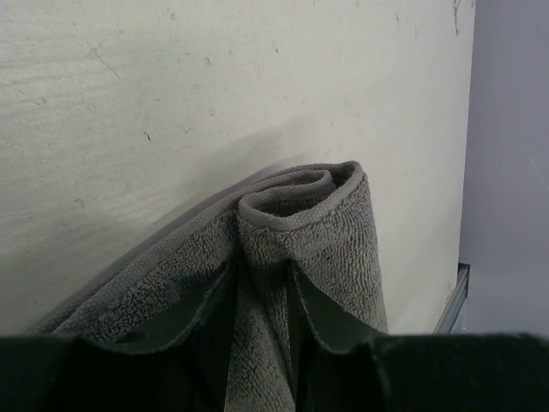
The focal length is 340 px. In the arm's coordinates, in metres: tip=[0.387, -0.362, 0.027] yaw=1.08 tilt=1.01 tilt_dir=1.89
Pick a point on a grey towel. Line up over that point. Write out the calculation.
Grey towel: pixel (307, 215)
Spot straight below the gripper: (261, 264)
Error right in the image ~ 0.009 m
Error up in the image ~ 0.023 m
Image right, in the arm's axes = (cos(yaw), sin(yaw)) = (cos(1.08), sin(1.08)) = (0.471, 0.882)
Image up, in the arm's axes = (-sin(yaw), cos(yaw)) = (-0.882, 0.471)
Move = error right * image right + error up * image up = 0.009 * (0.471, 0.882) + 0.023 * (-0.882, 0.471) = (-0.016, 0.019) m
Goal = tip + move = (0.387, -0.362) + (-0.016, 0.019) = (0.371, -0.343) m
Distance to move = sqrt((-0.016)**2 + 0.019**2) = 0.025 m
Lined up before the move (within 0.02 m)? 0.025 >= 0.02, so no
